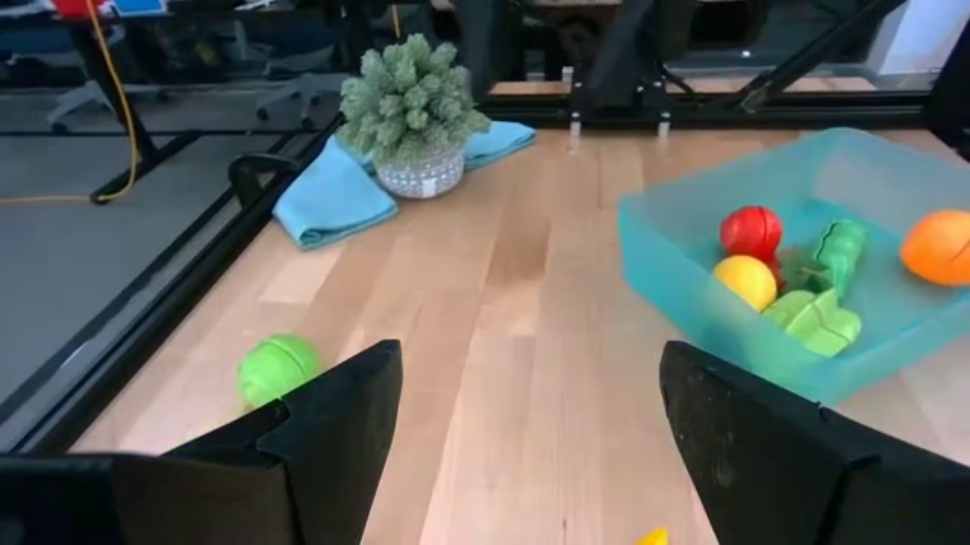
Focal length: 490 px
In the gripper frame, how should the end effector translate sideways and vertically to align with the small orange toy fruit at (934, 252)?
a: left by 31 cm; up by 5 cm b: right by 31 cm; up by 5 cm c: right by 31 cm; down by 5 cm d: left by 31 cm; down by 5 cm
c
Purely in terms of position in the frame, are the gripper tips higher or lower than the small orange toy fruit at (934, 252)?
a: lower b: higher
a
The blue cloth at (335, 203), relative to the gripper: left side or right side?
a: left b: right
a
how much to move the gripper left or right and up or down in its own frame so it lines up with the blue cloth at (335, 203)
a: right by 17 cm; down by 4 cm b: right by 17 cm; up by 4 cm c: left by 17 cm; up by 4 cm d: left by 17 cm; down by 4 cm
d
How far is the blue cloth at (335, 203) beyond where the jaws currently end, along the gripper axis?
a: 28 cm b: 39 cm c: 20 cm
b
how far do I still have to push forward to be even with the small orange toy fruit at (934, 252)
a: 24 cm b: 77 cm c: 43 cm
a
